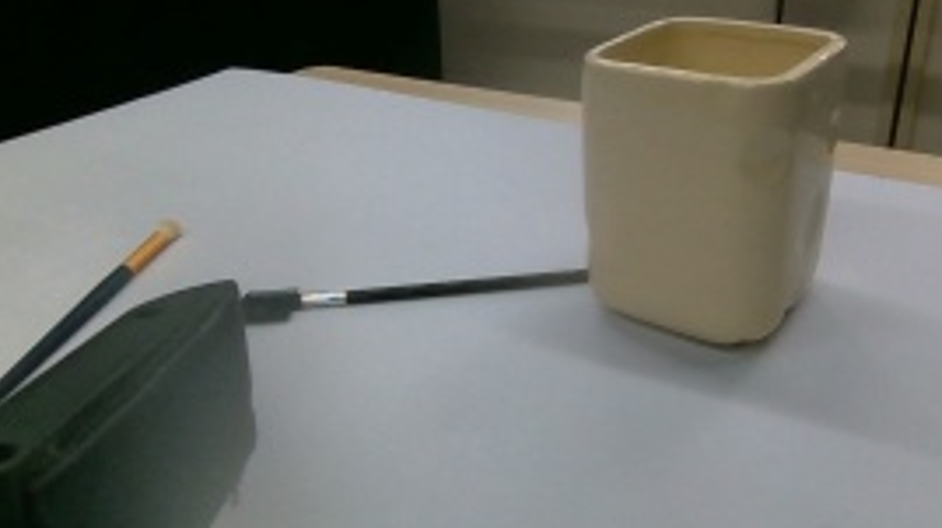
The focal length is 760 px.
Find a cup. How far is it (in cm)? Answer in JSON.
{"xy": [709, 173], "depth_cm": 26.3}
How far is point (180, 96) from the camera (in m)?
0.654
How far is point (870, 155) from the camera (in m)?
0.521
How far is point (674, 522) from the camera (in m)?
0.229
